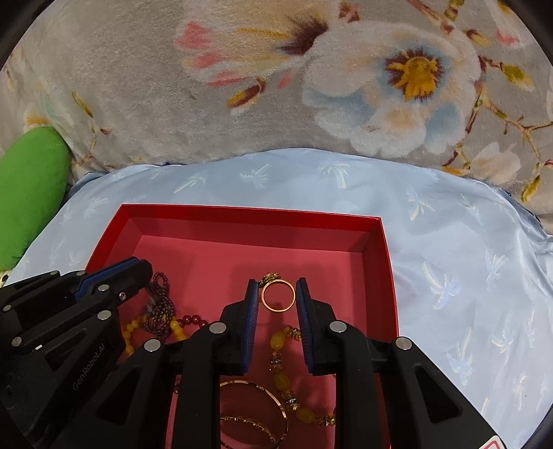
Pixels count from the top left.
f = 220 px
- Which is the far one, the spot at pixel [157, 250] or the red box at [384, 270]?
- The spot at pixel [157, 250]
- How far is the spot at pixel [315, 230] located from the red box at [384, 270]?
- 6.3 cm
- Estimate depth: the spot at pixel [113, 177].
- 28.3 cm
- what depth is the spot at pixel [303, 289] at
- 10.2 cm
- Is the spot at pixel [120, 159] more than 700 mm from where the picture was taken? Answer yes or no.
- No
